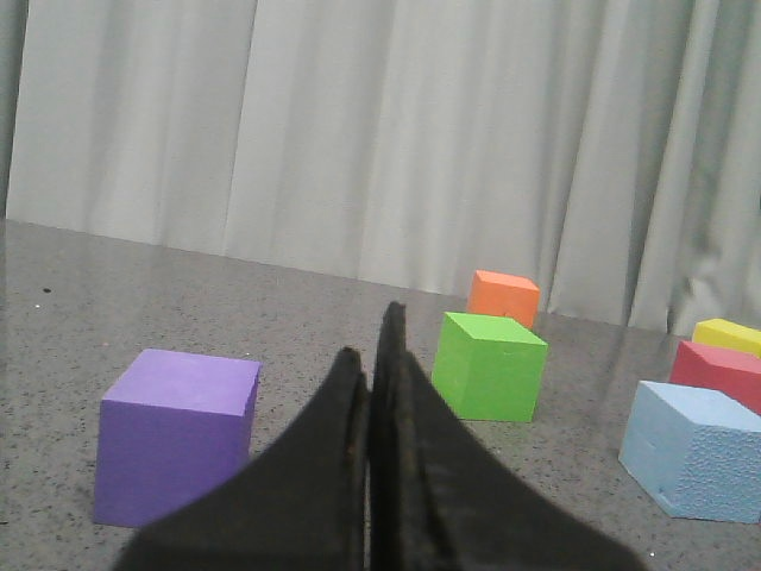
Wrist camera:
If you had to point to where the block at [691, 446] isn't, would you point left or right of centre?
left
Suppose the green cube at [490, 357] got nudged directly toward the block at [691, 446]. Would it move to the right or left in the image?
right
